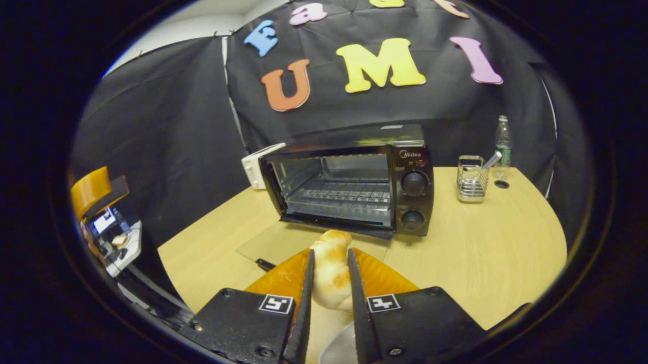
Question: Is the distance from the camera to the oven knobs seen at (413, 183) greater than the distance to the golden bread roll seen at (330, 268)?
Answer: Yes

Question: Is the distance from the camera to the spot at (364, 61) greater than the distance to the spot at (260, 66)?
Answer: No

Question: Is the distance from the camera to the spot at (364, 304) greater than the distance to the spot at (343, 254)?
Answer: No

Question: Is the distance from the camera to the spot at (384, 222) greater than the distance to the spot at (445, 199)?
Answer: No

Question: What's the spatial distance between the spot at (434, 207) and the golden bread roll seen at (330, 268)?
Answer: ~34.8 centimetres

Question: Tell me the distance between the camera and the spot at (434, 207).
Answer: ~35.1 centimetres

